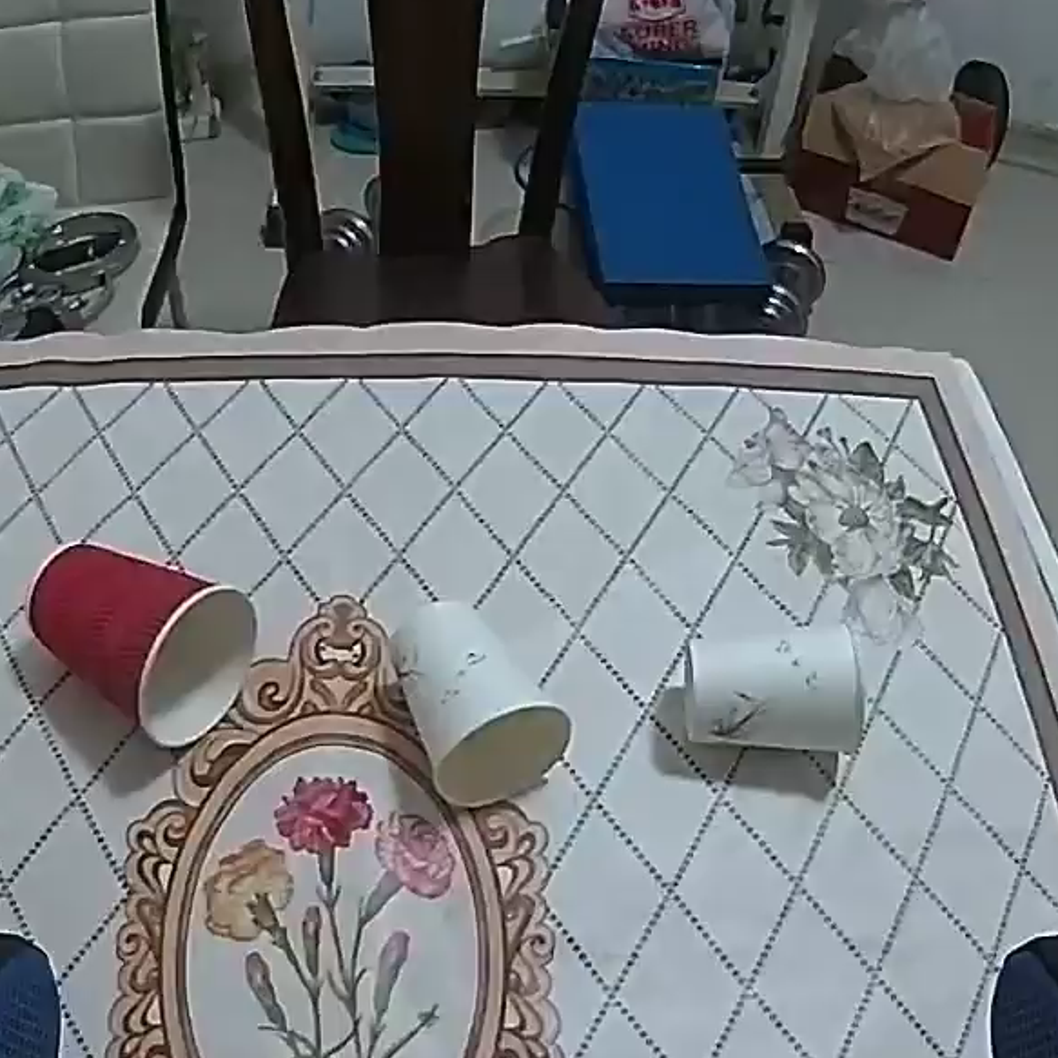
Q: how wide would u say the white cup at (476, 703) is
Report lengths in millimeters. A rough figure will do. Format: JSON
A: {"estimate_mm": 62}
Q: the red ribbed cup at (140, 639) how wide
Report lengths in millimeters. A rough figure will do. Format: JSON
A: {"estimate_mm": 80}
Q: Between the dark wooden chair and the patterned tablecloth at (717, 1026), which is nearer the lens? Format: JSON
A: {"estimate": "patterned tablecloth"}
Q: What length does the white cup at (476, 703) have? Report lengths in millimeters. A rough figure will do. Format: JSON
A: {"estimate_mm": 108}
